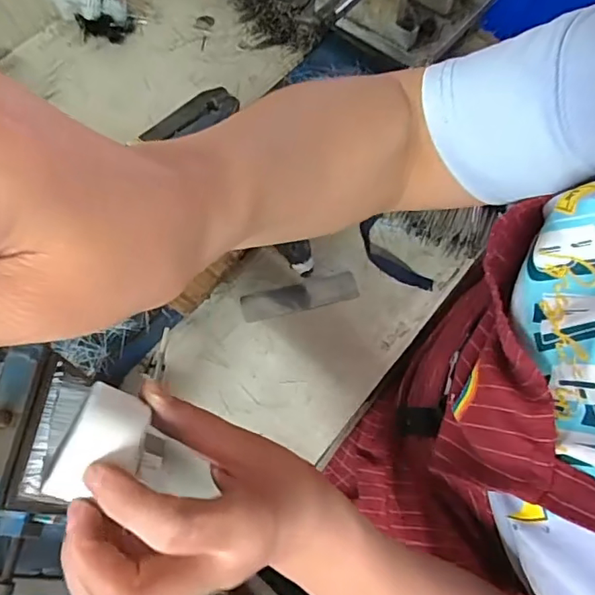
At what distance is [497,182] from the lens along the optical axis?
29.0 cm

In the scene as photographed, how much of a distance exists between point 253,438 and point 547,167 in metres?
0.205

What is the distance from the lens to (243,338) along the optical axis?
0.502 meters

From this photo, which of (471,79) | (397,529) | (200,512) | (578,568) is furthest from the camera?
(397,529)

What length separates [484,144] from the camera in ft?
0.912

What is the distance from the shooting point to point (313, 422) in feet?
1.543

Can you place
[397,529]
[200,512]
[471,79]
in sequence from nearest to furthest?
1. [200,512]
2. [471,79]
3. [397,529]

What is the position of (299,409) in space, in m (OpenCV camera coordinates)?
(0.002, 0.100, 0.475)

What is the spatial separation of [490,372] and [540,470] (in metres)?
0.067

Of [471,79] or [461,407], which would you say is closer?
[471,79]

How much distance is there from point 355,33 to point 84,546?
1.800ft

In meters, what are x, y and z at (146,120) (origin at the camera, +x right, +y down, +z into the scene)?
(-0.174, -0.203, 0.609)

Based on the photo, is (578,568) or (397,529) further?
(397,529)

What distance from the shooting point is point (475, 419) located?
32.2cm

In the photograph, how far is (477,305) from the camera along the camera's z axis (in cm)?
47.9

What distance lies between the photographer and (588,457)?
0.819 ft

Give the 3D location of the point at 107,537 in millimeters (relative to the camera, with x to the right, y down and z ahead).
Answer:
(-76, 96, 212)

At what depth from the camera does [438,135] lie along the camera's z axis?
0.942 ft

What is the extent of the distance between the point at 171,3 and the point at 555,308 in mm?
626

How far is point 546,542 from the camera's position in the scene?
0.874 feet

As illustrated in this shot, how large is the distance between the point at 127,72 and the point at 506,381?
55.9cm

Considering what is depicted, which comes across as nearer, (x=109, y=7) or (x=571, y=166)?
(x=571, y=166)

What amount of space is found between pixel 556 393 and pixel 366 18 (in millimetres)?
435
